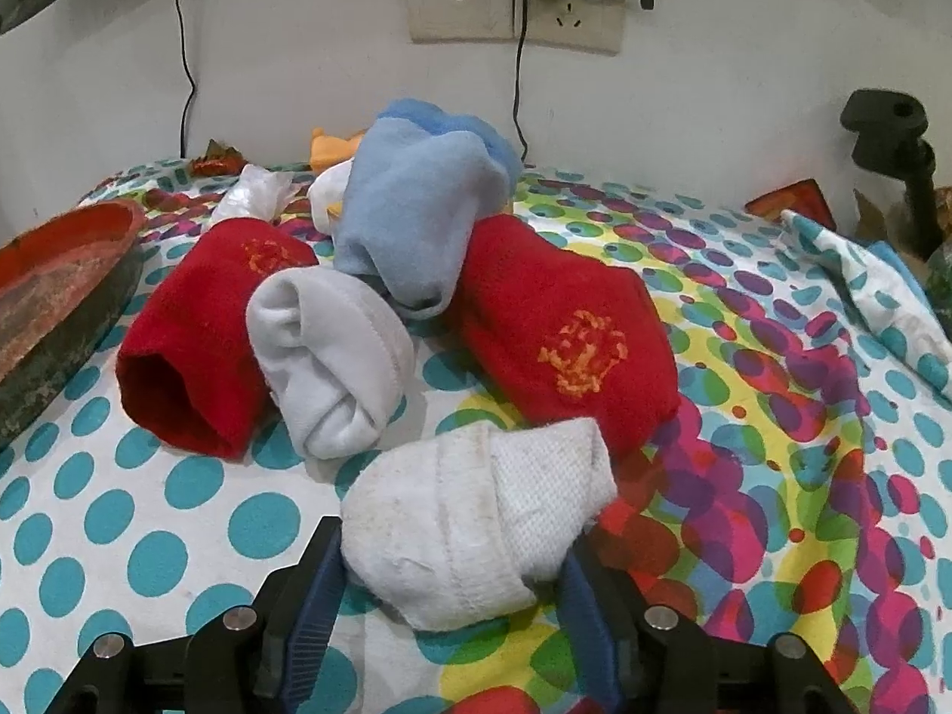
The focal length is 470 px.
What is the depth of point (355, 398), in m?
0.126
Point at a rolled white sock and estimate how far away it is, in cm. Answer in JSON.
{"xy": [472, 524], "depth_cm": 10.0}
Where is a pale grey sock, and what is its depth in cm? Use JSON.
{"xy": [329, 358], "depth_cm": 12.2}
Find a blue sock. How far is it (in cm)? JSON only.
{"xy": [420, 215], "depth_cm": 14.4}
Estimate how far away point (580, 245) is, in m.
0.258
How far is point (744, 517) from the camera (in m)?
0.124
